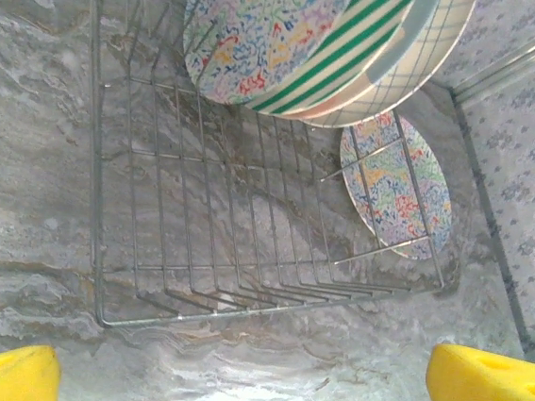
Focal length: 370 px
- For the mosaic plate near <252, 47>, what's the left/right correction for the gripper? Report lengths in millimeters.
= right 9
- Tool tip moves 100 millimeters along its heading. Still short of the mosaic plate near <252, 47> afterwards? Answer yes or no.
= Yes
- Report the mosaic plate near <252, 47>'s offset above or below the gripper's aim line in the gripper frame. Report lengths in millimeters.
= up 75
